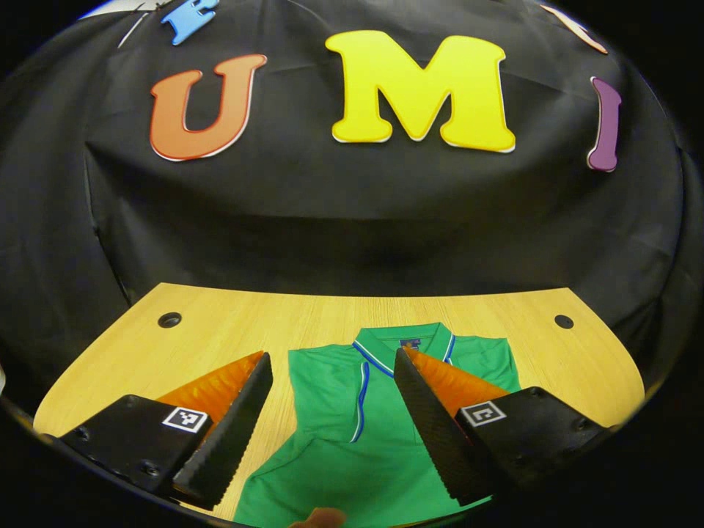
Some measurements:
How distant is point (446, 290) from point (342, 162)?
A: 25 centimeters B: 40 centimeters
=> B
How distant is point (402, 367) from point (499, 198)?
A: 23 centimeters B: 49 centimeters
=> B
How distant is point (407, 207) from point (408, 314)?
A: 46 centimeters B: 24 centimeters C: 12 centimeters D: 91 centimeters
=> B
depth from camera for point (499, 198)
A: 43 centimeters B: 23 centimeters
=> A
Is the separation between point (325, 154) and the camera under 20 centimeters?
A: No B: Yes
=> A
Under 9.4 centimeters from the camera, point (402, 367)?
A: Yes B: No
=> B
